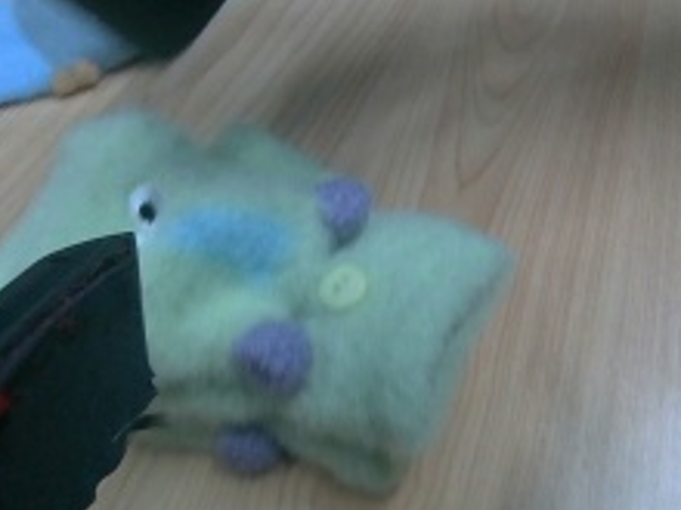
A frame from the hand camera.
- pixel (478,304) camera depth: 15.1 cm
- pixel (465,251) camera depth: 15.1 cm
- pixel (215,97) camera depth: 25.9 cm
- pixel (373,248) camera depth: 15.2 cm
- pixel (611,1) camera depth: 27.1 cm
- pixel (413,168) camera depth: 22.1 cm
